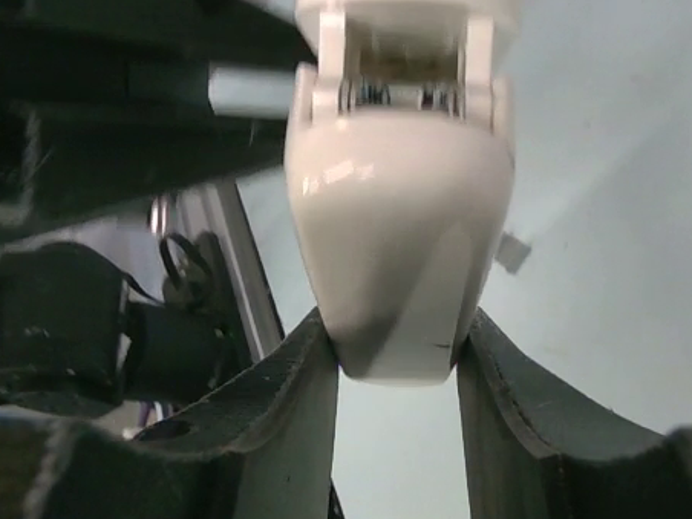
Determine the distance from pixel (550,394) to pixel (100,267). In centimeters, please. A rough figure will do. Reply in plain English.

Between pixel (550,394) and pixel (100,267), the distance is 32cm.

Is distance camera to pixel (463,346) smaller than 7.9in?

Yep.

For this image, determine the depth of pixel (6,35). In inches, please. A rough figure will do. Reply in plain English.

The distance from the camera to pixel (6,35) is 4in.

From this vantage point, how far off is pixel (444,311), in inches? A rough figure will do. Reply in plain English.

Measured from the camera, pixel (444,311) is 5in away.

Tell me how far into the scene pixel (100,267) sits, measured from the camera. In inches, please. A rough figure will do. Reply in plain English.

Pixel (100,267) lies at roughly 14in from the camera.

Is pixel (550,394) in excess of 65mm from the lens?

Yep.

